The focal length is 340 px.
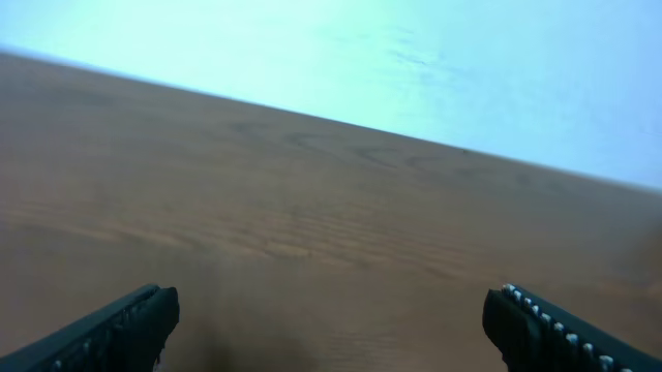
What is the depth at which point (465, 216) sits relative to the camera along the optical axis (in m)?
0.481

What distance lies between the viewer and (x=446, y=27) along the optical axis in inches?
21.65

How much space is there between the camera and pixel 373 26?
1.757ft

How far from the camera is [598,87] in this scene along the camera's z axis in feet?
2.117

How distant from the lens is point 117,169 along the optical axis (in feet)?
1.198

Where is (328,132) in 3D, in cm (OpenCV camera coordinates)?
(-0.8, -9.2, 57.4)

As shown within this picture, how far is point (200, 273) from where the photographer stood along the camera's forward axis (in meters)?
0.290

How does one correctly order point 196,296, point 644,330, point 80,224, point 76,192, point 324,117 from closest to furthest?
point 196,296 → point 80,224 → point 76,192 → point 644,330 → point 324,117

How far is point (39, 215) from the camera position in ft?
0.961

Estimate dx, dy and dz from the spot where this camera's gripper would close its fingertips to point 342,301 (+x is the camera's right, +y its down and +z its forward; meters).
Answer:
(0.010, 0.071, 0.211)

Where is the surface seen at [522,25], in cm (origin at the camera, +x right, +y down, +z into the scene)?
(32.0, -27.3, 56.2)

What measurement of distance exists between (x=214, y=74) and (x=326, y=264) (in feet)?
1.262

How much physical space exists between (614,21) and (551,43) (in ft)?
0.355

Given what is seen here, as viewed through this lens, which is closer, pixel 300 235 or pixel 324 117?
pixel 300 235

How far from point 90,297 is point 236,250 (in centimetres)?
11.6

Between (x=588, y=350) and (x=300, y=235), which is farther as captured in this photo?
(x=300, y=235)

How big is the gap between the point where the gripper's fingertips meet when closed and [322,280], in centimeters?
23.1

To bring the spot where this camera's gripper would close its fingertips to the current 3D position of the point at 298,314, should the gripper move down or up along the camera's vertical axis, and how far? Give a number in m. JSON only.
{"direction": "down", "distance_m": 0.074}

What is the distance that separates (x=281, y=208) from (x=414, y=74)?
1.176ft

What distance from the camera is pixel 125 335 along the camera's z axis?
0.240 feet

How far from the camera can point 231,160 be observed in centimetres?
43.5

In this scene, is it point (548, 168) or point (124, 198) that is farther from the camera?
point (548, 168)

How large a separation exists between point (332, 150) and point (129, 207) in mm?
295

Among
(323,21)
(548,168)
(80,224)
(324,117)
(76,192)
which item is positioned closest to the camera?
(80,224)

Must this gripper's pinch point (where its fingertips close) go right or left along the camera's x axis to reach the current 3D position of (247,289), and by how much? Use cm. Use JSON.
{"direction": "left", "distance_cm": 7.3}

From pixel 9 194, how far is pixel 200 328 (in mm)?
223

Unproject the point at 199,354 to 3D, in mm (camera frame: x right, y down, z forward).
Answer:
(-95, 119, 236)
